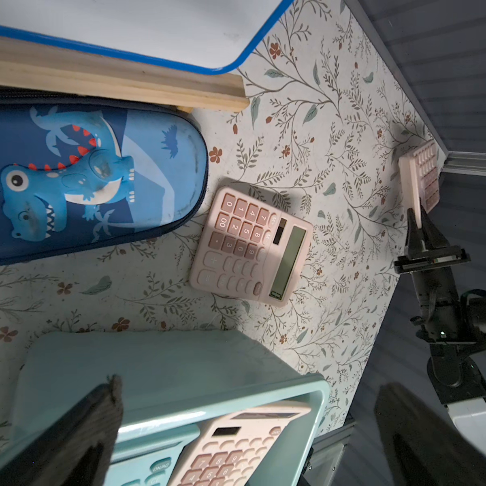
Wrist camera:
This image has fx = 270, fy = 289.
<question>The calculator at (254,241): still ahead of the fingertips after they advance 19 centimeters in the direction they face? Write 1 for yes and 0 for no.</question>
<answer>1</answer>
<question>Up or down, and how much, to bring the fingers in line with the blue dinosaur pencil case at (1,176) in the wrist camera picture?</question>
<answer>Moving 4.4 centimeters up aligns it.</answer>
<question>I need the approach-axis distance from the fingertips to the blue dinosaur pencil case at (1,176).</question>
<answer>It's 11.6 centimeters.</answer>
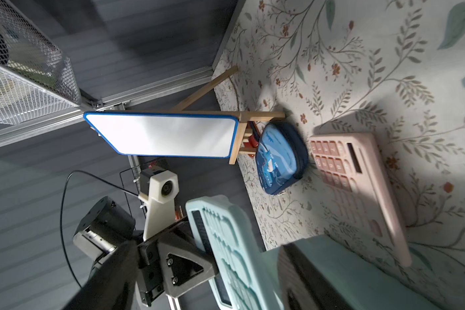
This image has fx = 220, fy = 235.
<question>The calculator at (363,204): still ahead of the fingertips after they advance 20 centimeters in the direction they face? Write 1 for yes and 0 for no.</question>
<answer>0</answer>
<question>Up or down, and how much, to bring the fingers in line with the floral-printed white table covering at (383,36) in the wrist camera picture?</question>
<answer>Moving 6.6 centimeters up aligns it.</answer>
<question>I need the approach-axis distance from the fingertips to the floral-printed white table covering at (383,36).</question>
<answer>It's 15.7 centimeters.</answer>
